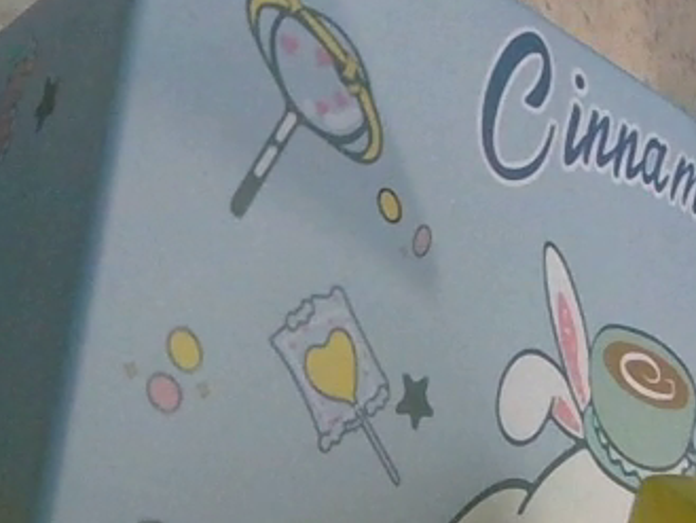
Prompt: The spot at pixel column 180, row 473 is how far from the camera in centimetres? No need to be exact. Leave out the unit.
Response: 7

Prompt: Along the viewing direction, how far away is the spot at pixel column 654, row 255 in centimetres? No need to be exact. Leave out the unit.
Response: 13

Prompt: Estimate the distance between the camera and the spot at pixel column 149, row 327. Measure in centimetres. No need to be exact. Leave out the unit.
Response: 7

Prompt: Which is farther out, the spot at pixel column 661, row 297 or the spot at pixel column 9, row 352?
Response: spot at pixel column 661, row 297

Prompt: Tell me if the spot at pixel column 631, row 466 is nearer to the camera than 22 cm.
Response: yes

